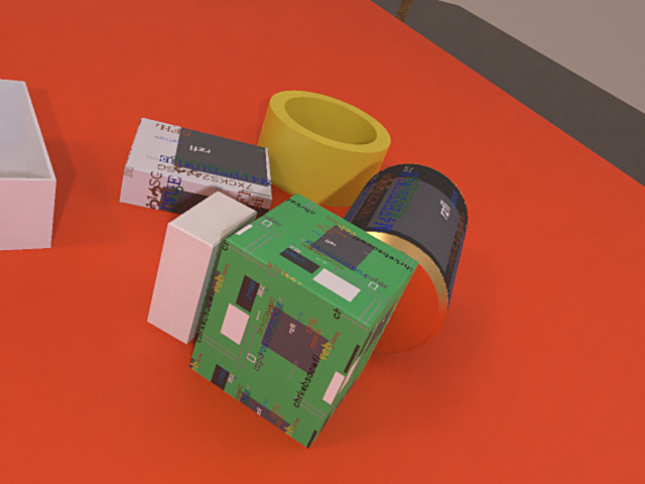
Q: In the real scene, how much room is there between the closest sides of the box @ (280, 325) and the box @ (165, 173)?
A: 8cm
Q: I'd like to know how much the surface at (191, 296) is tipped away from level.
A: 90°
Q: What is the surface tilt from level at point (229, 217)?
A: 0°
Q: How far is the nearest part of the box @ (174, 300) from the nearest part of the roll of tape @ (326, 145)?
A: 14cm
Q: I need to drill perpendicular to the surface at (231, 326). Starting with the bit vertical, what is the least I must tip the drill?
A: 90°
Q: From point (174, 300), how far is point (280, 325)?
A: 7cm
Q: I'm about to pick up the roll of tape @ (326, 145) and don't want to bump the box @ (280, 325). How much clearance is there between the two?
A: 13cm
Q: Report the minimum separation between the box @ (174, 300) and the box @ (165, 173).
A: 6cm
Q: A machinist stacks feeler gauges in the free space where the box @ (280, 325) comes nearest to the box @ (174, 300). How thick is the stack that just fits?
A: 1cm
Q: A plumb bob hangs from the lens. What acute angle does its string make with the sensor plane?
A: 32°
